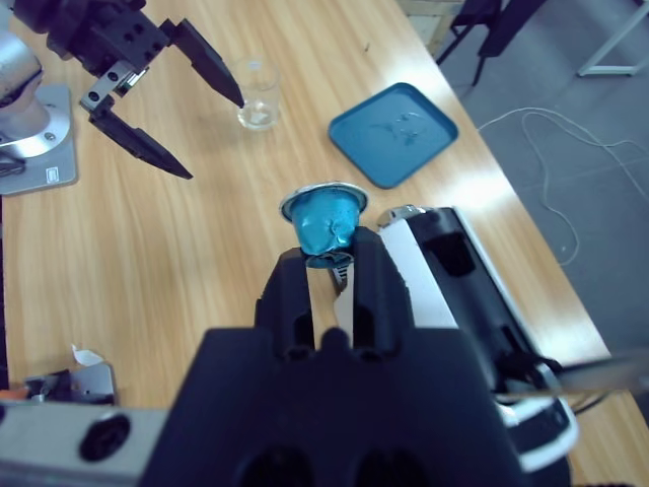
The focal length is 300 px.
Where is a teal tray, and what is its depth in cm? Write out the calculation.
Location: (394, 133)
Edges: (367, 100), (420, 168)
Size in pixels = √((420 - 367)² + (168 - 100)²) = 86 px
True size ≈ 17.2 cm
Depth = focal length · true size / size in pixels = 300 · 17.2 / 86 = 60.0 cm
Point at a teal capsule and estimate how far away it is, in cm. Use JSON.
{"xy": [325, 217], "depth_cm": 11.5}
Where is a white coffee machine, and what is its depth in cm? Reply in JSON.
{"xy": [456, 268], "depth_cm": 23.2}
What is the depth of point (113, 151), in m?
0.447
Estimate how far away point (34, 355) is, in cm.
33.6
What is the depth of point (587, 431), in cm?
43.2
